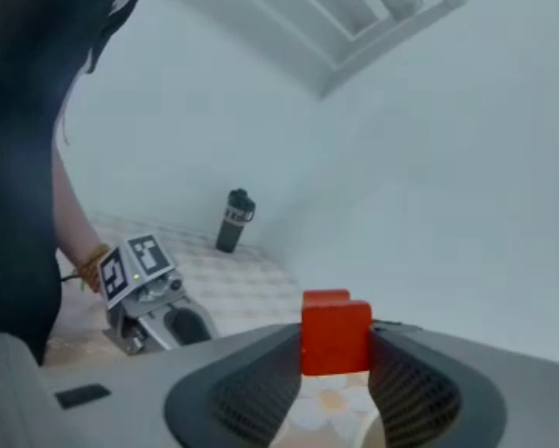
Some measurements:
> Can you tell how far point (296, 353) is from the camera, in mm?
Roughly 103 mm.
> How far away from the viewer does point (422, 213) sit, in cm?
Roughly 47.4 cm from the viewpoint.
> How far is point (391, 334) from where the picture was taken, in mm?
Close to 91 mm.
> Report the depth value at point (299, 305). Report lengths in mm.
Estimated at 644 mm.
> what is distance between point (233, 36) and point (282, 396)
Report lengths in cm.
Estimated: 97.8 cm.
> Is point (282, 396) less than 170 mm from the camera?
Yes.
